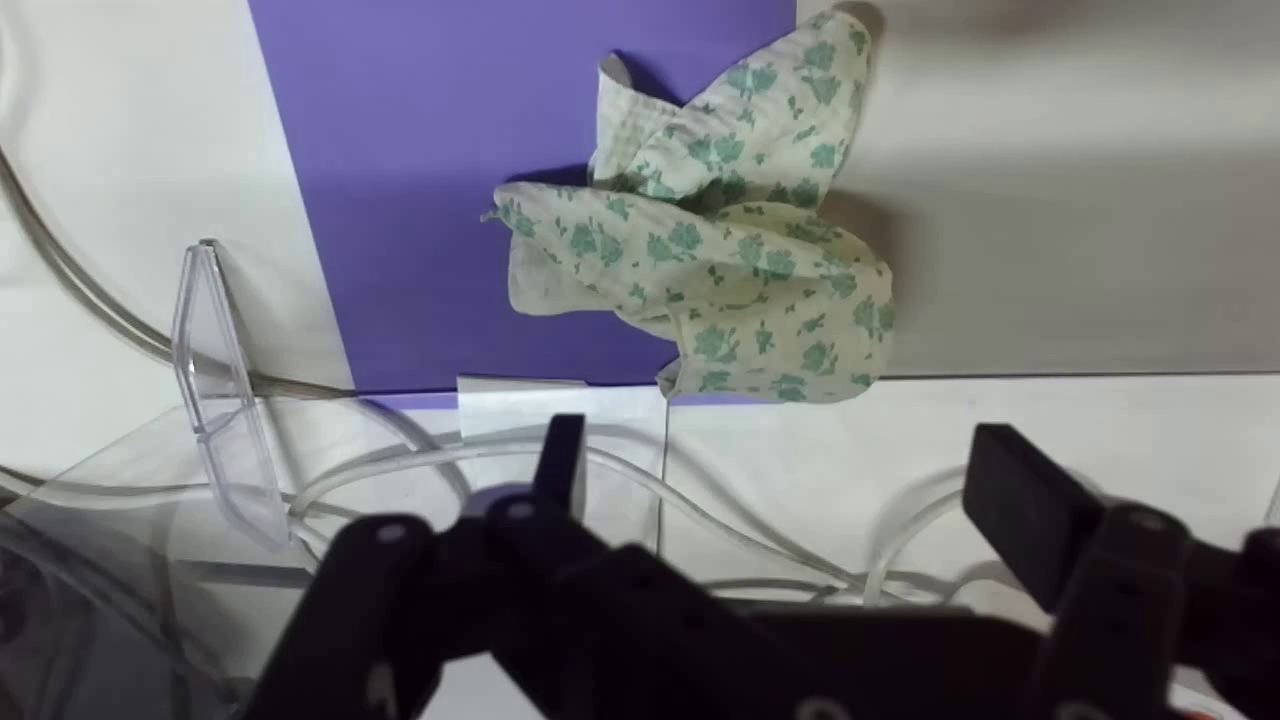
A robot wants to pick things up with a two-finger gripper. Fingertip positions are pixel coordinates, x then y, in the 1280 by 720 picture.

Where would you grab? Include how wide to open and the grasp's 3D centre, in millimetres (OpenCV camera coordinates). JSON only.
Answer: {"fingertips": [[724, 559], [782, 510]], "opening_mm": 53, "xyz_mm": [68, 108, 460]}

